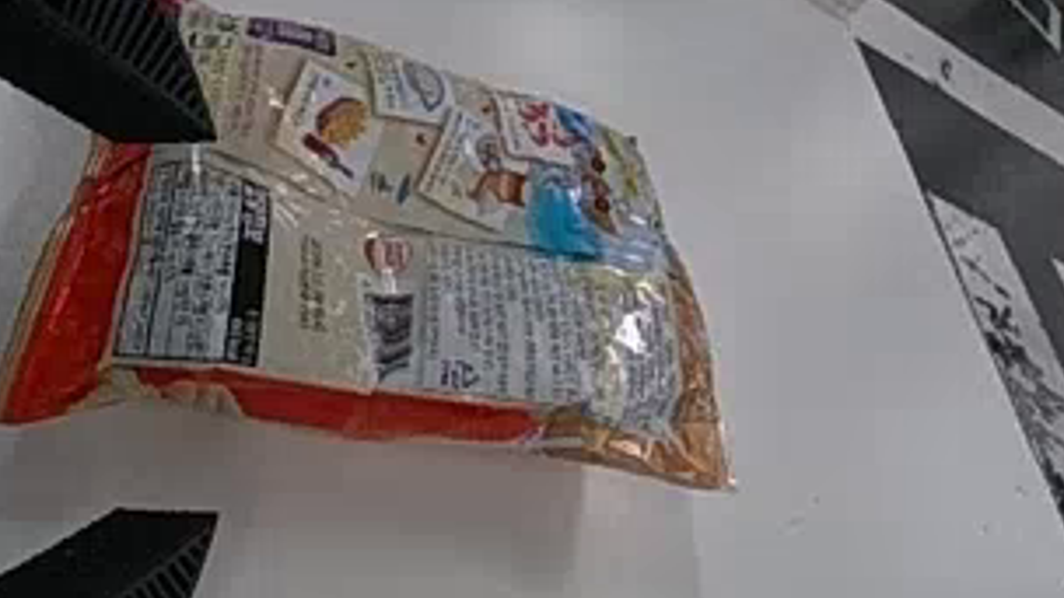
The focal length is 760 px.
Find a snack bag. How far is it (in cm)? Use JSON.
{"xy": [264, 292], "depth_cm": 20.1}
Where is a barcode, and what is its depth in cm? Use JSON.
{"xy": [390, 305], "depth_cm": 21.7}
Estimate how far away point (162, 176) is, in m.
0.21
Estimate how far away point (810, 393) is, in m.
0.37
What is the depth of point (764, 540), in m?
0.31
